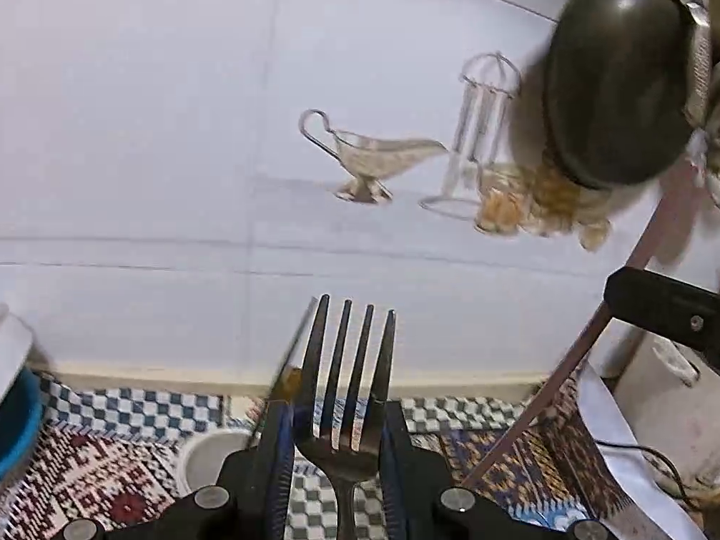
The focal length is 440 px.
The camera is 37.8 cm above the work surface.
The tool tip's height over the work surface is 27.9 cm.
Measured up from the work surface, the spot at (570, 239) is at 24.1 cm.
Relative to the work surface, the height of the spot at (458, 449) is 0.0 cm.
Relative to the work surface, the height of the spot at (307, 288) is 15.4 cm.
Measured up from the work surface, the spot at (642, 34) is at 47.1 cm.
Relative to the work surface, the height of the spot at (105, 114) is 31.6 cm.
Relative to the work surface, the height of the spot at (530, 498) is 0.0 cm.
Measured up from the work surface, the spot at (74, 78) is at 34.9 cm.
